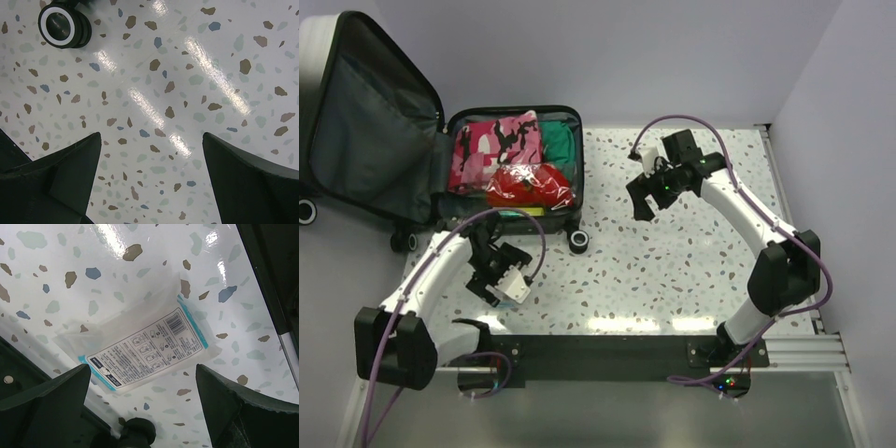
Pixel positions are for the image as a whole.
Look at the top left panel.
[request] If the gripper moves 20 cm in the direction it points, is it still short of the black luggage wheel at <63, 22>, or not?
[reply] No.
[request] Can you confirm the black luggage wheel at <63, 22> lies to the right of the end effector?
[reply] No.
